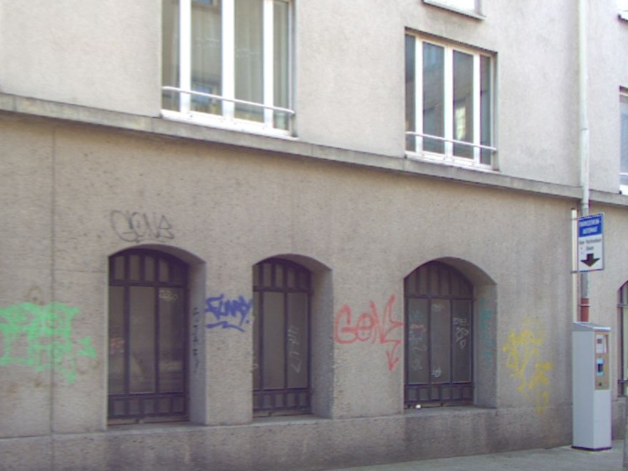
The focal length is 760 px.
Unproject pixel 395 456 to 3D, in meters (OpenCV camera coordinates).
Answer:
(0.98, 2.57, 9.25)

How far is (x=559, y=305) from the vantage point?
11597 millimetres

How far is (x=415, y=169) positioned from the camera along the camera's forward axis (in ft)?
32.1

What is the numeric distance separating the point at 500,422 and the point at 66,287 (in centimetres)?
636

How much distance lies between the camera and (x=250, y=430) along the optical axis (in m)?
8.05

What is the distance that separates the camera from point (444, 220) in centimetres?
1025

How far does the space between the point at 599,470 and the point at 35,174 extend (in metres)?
7.02

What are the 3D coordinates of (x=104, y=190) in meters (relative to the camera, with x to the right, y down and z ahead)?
(-2.04, -0.43, 7.26)

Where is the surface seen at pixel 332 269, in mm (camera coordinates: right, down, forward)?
(188, 385, 8965)

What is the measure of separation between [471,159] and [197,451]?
546cm

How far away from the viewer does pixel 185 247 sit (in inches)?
306

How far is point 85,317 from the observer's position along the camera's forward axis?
276 inches

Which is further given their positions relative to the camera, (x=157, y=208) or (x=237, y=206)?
(x=237, y=206)

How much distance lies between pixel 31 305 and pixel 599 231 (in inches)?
299

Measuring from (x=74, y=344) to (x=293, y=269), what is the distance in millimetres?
3140

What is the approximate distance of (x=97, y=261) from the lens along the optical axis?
7166 millimetres

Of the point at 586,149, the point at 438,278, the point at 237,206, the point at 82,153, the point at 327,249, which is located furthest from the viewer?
the point at 438,278

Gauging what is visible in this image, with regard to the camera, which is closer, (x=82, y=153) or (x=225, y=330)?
(x=82, y=153)

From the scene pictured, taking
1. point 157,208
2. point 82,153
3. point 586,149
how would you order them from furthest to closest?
point 586,149 → point 157,208 → point 82,153

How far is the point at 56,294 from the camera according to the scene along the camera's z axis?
6865 millimetres

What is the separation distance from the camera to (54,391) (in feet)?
22.2

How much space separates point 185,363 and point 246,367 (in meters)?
0.81
